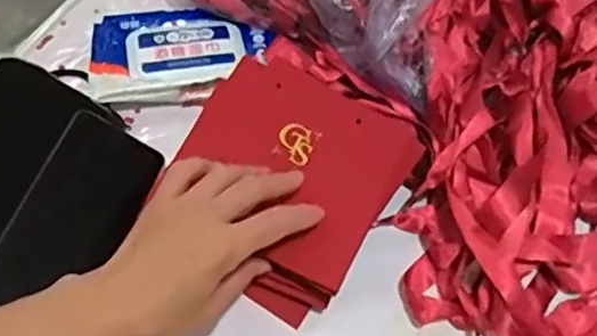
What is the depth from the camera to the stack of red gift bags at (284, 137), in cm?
49.4
